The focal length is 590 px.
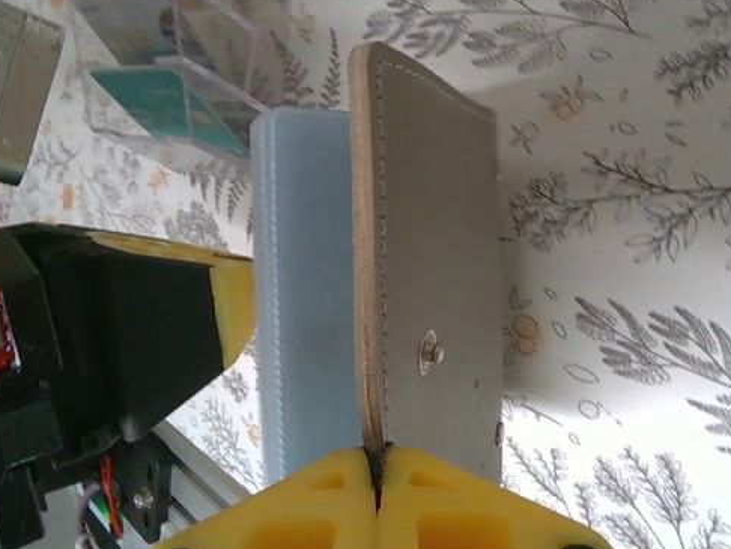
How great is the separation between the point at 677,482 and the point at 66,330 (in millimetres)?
178

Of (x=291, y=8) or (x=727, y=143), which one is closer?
(x=727, y=143)

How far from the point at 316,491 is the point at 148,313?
111mm

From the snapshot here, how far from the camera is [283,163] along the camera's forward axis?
11.7cm

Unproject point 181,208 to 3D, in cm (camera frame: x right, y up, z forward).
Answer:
(-10.7, 3.8, 34.0)

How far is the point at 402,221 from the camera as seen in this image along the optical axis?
4.00 inches

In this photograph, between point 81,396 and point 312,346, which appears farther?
point 81,396

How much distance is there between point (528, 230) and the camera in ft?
0.631

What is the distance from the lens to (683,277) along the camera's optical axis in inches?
6.37

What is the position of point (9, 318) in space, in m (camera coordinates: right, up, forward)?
(-0.083, -0.010, 0.136)

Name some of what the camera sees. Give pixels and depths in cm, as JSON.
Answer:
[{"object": "card holder", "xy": [432, 271], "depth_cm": 11.6}, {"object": "panel", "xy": [442, 196], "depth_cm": 12.1}]

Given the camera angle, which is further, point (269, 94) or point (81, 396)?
point (269, 94)

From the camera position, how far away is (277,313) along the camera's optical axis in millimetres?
117

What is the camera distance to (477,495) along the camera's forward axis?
75 millimetres

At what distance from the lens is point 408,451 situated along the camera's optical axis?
0.089m

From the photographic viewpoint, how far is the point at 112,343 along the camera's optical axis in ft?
0.554

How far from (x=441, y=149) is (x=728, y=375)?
4.10 inches

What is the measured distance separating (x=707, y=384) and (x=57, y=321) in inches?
7.03
